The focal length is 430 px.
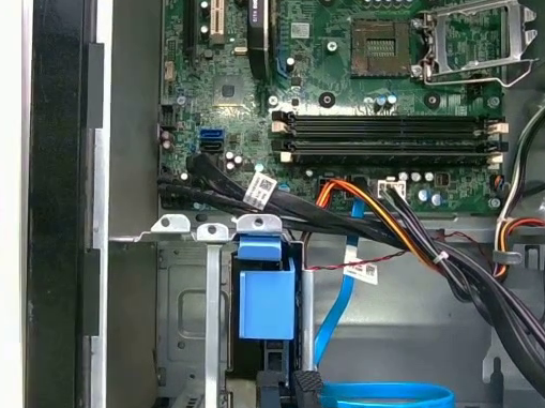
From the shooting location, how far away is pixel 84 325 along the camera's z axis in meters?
0.15

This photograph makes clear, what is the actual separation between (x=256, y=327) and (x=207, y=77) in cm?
21.2

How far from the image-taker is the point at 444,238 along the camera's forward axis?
312 millimetres

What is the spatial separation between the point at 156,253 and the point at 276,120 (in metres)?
0.13

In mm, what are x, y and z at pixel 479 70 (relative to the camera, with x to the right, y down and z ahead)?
(144, -93, 305)

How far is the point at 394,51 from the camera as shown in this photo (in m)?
0.32

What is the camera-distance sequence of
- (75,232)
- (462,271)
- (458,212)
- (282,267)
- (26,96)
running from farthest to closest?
1. (26,96)
2. (458,212)
3. (462,271)
4. (282,267)
5. (75,232)

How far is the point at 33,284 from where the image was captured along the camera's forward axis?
14.6 centimetres

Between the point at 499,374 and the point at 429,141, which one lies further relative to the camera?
the point at 429,141

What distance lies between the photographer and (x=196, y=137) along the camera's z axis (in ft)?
1.02

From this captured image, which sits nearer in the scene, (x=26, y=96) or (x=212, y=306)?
(x=212, y=306)

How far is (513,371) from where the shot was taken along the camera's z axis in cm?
25.6

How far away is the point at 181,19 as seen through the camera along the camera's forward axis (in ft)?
1.05

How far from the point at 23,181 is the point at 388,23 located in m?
0.30

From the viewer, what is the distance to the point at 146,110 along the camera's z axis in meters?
0.27

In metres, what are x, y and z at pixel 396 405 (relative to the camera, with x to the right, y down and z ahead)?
(0.051, 0.083, 0.172)

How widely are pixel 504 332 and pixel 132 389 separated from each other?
20.9cm

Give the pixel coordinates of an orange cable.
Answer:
(366, 197)
